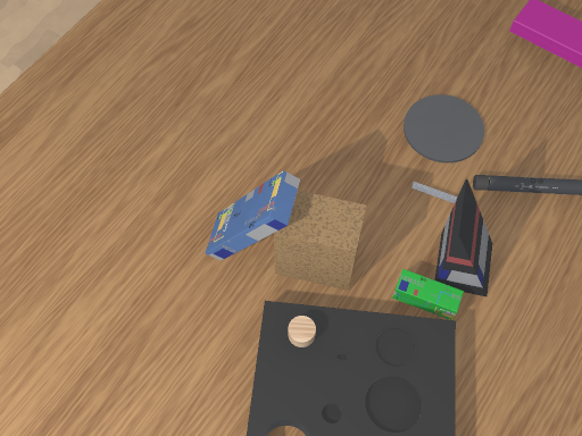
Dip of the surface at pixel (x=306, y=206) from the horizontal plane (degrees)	0°
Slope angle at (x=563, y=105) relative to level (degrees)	0°
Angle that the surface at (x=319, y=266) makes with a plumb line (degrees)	0°
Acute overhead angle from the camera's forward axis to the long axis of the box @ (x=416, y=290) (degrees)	68°
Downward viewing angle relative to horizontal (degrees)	63°
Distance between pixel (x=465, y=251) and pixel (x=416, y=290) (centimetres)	7cm
